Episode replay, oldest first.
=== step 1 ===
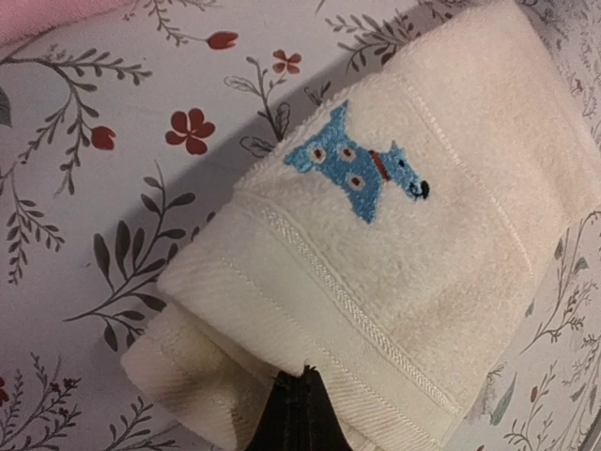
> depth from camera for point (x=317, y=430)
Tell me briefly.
Looks like 0.061 metres.
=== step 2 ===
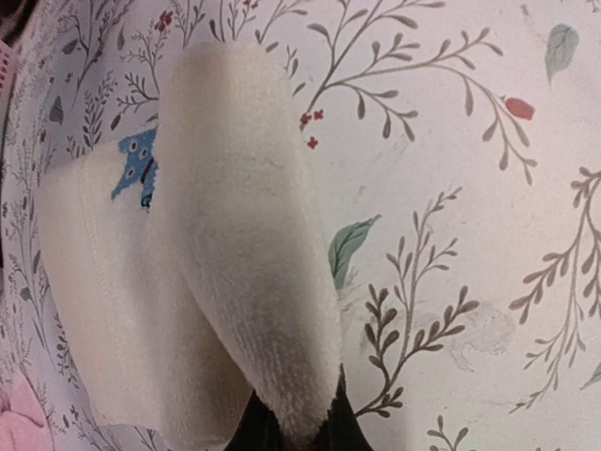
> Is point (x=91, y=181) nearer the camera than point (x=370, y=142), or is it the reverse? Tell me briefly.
Point (x=370, y=142).
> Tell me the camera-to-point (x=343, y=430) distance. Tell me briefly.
0.060 metres.
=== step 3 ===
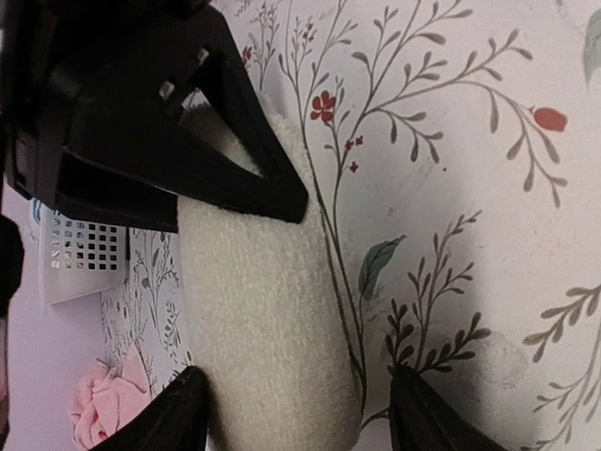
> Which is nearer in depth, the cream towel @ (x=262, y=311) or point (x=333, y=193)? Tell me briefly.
Pretty sure it's the cream towel @ (x=262, y=311).
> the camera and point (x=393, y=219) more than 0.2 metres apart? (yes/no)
No.
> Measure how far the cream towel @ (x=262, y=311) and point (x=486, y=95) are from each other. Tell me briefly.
Approximately 0.096 metres.
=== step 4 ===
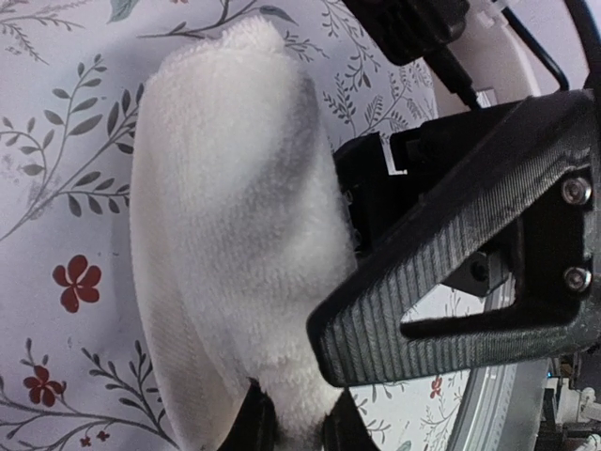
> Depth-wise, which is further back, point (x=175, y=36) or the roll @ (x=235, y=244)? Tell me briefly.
That's point (x=175, y=36).
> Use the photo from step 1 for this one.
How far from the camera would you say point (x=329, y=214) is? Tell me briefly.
Estimated at 0.087 metres.
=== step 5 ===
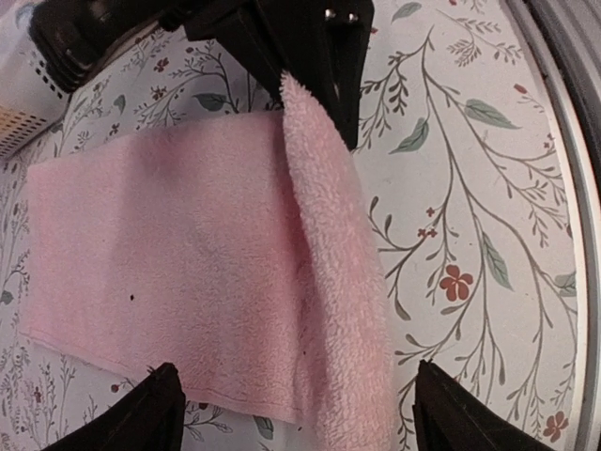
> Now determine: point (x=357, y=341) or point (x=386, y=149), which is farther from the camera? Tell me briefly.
Farther: point (x=386, y=149)
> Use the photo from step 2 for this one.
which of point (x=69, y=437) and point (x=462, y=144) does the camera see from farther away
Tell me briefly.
Looks like point (x=69, y=437).
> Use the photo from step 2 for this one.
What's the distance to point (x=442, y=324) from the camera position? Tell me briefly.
0.089 metres.
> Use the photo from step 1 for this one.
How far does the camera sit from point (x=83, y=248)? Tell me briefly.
0.089 metres.
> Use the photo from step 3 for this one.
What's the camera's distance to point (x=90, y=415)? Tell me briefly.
Around 0.324 metres.
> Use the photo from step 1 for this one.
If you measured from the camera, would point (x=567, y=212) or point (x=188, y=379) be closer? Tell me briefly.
Point (x=188, y=379) is the nearer one.
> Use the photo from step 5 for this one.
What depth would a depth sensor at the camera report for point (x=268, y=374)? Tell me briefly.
The depth is 0.132 metres.
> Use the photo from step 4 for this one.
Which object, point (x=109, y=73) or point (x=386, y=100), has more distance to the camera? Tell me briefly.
Point (x=386, y=100) is the more distant one.
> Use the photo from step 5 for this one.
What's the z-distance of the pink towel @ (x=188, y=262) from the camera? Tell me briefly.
Somewhere near 0.157 metres.
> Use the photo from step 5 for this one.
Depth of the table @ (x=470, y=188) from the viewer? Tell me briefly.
Roughly 0.141 metres.
